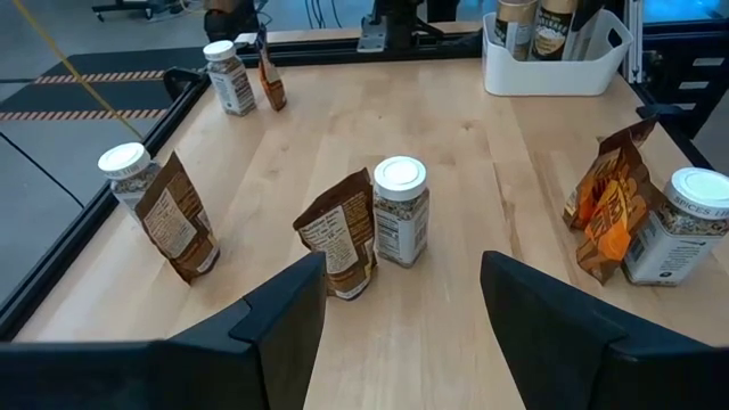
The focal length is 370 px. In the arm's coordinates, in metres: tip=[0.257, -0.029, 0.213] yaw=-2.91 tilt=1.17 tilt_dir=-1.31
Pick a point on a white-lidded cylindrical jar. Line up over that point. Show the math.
White-lidded cylindrical jar: pixel (400, 216)
Where the gripper would land: below the picture
Gap right in the picture ≈ 0.008 m
Gap up in the picture ≈ 0.161 m
Picture right, in the arm's axes = (cos(yaw), sin(yaw)) = (cos(-2.91), sin(-2.91)) = (-0.973, -0.230)
Picture up, in the arm's axes = (-sin(yaw), cos(yaw)) = (0.230, -0.973)
Move = gap right × picture right + gap up × picture up = 0.008 × (-0.973, -0.230) + 0.161 × (0.230, -0.973) = (0.029, -0.158) m
Goal = tip + move = (0.257, -0.029) + (0.029, -0.158) = (0.286, -0.187) m
Length of the move = √(0.029² + (-0.158)²) = 0.161 m
Lined up before moving (within 0.02 m)? 0.161 ≥ 0.02, so no
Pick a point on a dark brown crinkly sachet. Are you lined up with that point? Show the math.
Dark brown crinkly sachet: pixel (340, 232)
Where the gripper would land: below the picture
Gap right in the picture ≈ -0.042 m
Gap up in the picture ≈ 0.143 m
Picture right, in the arm's axes = (cos(yaw), sin(yaw)) = (cos(-2.91), sin(-2.91)) = (-0.973, -0.230)
Picture up, in the arm's axes = (-sin(yaw), cos(yaw)) = (0.230, -0.973)
Move = gap right × picture right + gap up × picture up = -0.042 × (-0.973, -0.230) + 0.143 × (0.230, -0.973) = (0.074, -0.129) m
Goal = tip + move = (0.257, -0.029) + (0.074, -0.129) = (0.331, -0.158) m
Length of the move = √(0.074² + (-0.129)²) = 0.149 m
Lined up (within 0.02 m)? 0.149 ≥ 0.02, so no
